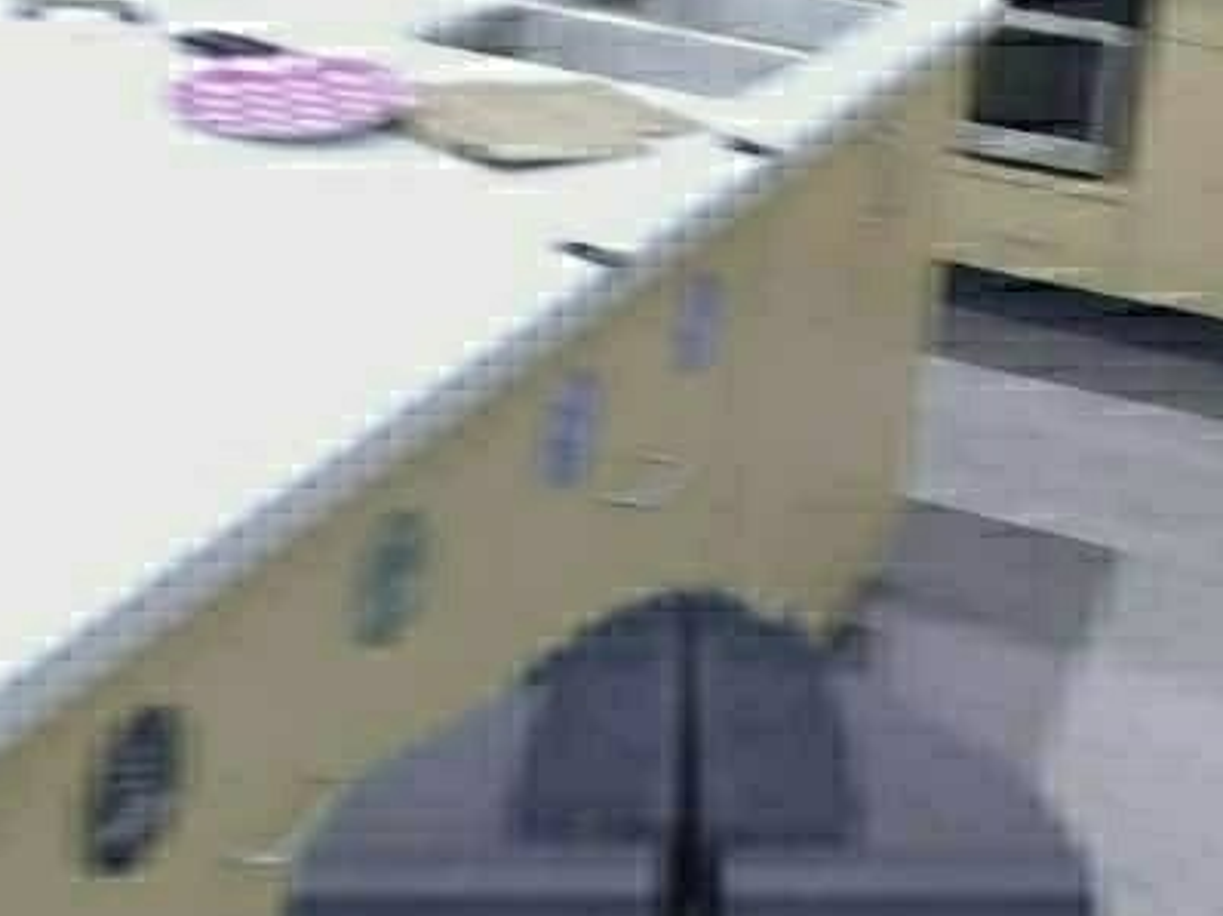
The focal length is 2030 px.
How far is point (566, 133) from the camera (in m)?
1.748
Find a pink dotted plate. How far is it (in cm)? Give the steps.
Pixel: (284, 96)
Edge pixels: (173, 98), (413, 98)
Apparent span = 413 − 173 = 240 px
True span ≈ 20.0 cm
Depth = focal length × true span / apparent span = 2030 × 20.0 / 240 = 169.2 cm
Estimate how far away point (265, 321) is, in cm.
127.7
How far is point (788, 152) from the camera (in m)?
1.859
